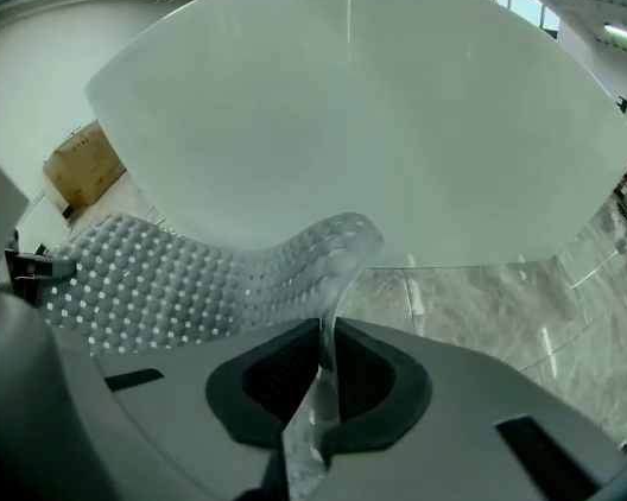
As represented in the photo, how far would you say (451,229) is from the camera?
317 mm

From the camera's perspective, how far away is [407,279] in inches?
17.84

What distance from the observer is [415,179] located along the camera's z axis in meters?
0.24

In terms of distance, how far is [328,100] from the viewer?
0.543ft

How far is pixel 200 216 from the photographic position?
1.226 ft

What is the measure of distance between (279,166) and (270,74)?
12.9cm

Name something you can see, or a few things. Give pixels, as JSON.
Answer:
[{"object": "mat", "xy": [173, 279]}]

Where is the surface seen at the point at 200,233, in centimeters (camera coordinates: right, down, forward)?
(-29.6, -3.8, 42.8)

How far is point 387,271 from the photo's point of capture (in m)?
0.48

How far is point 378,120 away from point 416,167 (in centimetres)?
9.4

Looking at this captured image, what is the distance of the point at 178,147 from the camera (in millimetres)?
231

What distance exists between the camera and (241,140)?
0.22 meters

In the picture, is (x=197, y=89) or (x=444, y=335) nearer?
(x=197, y=89)

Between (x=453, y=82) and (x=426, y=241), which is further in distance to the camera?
(x=426, y=241)

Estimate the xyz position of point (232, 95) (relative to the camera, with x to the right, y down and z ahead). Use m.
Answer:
(-0.108, -0.191, 0.167)

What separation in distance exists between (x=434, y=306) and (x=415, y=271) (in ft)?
0.36

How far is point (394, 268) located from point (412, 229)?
0.555 feet
